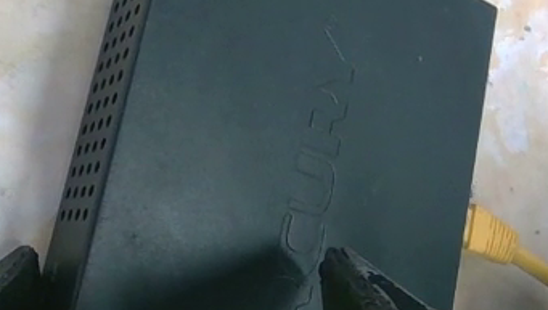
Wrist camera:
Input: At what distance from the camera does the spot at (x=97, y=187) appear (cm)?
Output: 13.2 cm.
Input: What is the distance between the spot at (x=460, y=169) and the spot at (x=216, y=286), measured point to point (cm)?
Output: 7.7 cm.
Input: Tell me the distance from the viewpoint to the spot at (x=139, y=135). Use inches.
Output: 5.4 in.
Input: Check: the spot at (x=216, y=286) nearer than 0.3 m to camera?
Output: Yes.
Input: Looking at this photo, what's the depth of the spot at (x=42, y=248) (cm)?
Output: 14.9 cm.
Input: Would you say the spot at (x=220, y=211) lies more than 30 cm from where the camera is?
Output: No.
